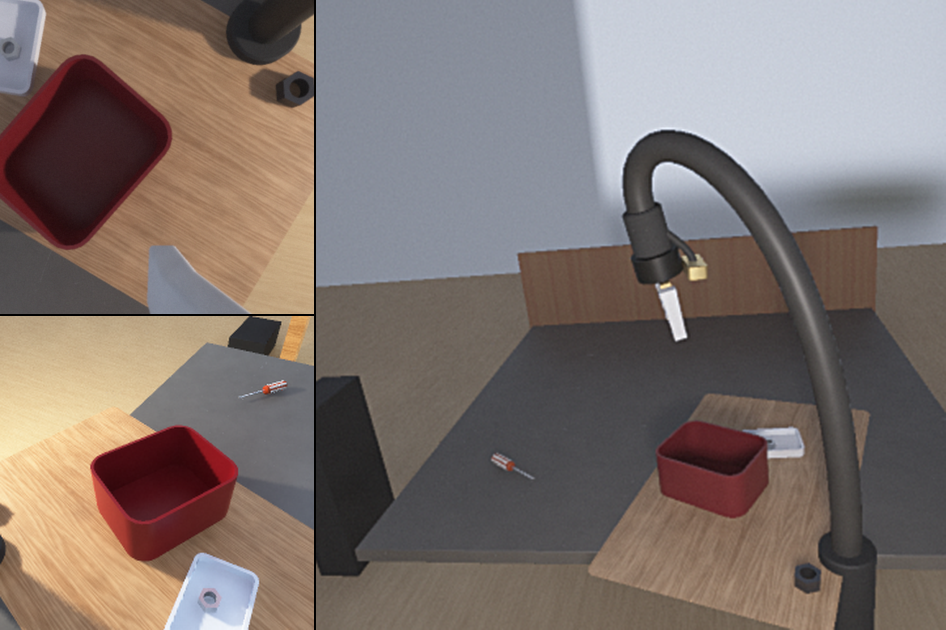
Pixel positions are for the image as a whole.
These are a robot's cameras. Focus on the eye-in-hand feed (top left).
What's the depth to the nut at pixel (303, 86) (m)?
0.47 metres
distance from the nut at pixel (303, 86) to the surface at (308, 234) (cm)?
95 centimetres
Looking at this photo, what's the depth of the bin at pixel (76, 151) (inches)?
17 inches
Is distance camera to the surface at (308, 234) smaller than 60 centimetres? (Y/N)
N
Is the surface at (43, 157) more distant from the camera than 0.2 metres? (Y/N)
Y
